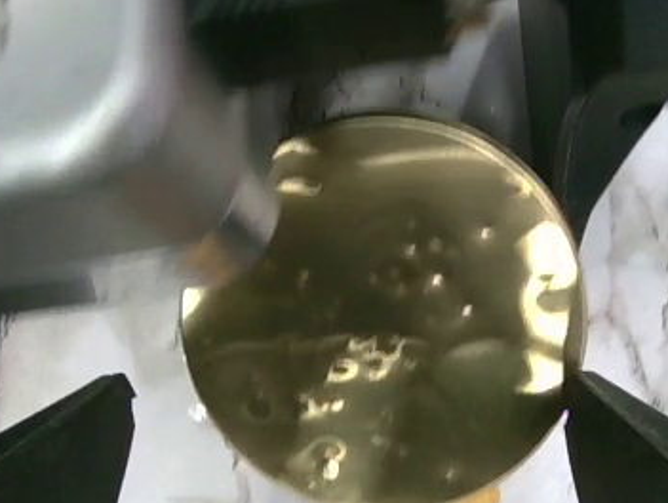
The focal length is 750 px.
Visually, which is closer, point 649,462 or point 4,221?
point 4,221

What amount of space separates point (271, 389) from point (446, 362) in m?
0.036

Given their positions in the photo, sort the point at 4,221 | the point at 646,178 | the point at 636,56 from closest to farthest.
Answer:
the point at 4,221, the point at 636,56, the point at 646,178

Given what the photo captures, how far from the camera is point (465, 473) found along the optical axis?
149 millimetres

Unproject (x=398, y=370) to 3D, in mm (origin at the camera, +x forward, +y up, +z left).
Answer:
(148, -24, -13)

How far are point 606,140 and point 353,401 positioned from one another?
0.230 ft

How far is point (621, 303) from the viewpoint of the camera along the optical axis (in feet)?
0.673

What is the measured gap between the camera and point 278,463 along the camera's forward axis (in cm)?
15.3

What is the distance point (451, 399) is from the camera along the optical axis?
147mm

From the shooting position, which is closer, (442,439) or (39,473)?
(39,473)

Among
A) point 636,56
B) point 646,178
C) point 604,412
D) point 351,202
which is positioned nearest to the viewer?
point 636,56

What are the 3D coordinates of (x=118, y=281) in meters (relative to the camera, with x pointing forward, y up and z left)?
(0.058, -0.002, 0.016)

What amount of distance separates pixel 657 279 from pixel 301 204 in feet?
0.368

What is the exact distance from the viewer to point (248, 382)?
0.500ft

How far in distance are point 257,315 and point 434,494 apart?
5.1 cm

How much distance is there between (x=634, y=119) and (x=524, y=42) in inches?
2.48

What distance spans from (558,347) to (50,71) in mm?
122

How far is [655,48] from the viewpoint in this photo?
92mm

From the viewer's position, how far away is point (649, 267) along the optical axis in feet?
0.665

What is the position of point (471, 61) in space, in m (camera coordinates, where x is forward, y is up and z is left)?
(0.202, 0.051, -0.037)

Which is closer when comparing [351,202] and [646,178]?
[351,202]

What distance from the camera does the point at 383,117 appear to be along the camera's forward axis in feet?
0.474

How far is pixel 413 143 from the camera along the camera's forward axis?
5.64 inches
